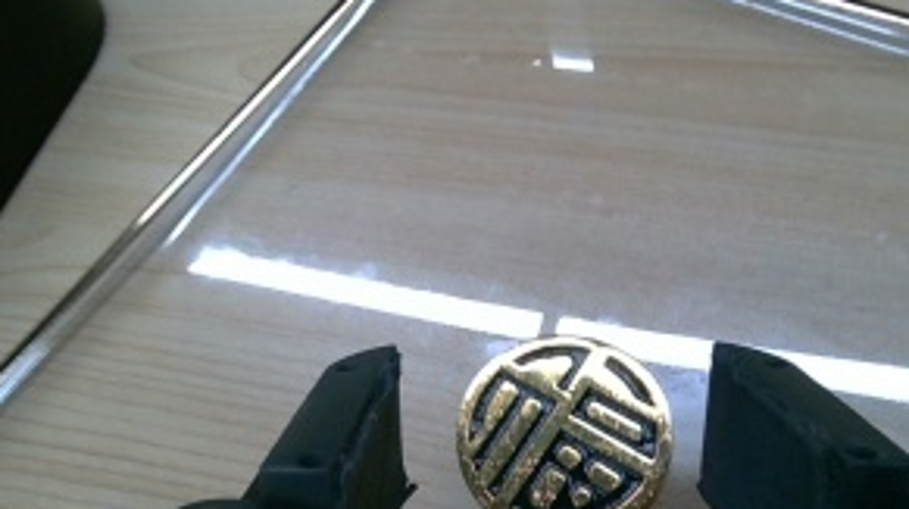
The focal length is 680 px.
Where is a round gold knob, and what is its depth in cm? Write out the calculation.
Pixel: (566, 438)
Edges: (457, 440), (670, 440)
Apparent size = 670 − 457 = 213 px
Real size ≈ 3.2 cm
Depth = focal length × real size / apparent size = 680 × 3.2 / 213 = 10.2 cm
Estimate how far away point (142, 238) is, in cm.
17.5
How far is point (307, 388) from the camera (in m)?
0.148
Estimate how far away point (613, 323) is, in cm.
14.0
